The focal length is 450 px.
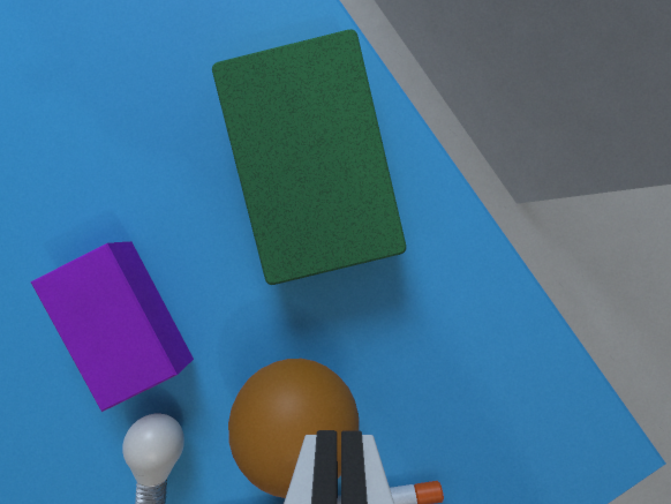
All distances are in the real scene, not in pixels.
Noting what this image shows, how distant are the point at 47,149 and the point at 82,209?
0.033 m

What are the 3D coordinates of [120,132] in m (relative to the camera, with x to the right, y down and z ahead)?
(-0.103, -0.058, 0.215)

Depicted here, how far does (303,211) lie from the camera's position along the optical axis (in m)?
0.192

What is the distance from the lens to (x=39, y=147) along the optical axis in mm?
215

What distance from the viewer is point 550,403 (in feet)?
0.735

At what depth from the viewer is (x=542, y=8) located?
568mm

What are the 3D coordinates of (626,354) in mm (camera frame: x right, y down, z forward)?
(689, 243, 1057)

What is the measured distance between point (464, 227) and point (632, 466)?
5.89 inches

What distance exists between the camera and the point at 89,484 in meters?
0.224

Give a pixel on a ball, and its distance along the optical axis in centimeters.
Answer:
[286, 419], 16.9 centimeters

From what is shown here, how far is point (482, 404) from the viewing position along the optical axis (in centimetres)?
22.4

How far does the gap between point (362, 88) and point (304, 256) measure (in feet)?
0.247

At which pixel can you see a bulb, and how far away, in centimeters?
(152, 458), 19.7 centimeters

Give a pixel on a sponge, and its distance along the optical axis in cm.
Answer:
[310,157], 19.1 cm

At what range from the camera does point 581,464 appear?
0.226m

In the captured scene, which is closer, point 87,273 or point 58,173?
point 87,273

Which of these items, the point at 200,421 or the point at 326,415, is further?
the point at 200,421

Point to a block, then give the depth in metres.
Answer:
(113, 323), 0.194 metres

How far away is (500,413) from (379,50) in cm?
95.4

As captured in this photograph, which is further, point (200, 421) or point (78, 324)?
point (200, 421)

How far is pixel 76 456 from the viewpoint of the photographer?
0.733 feet
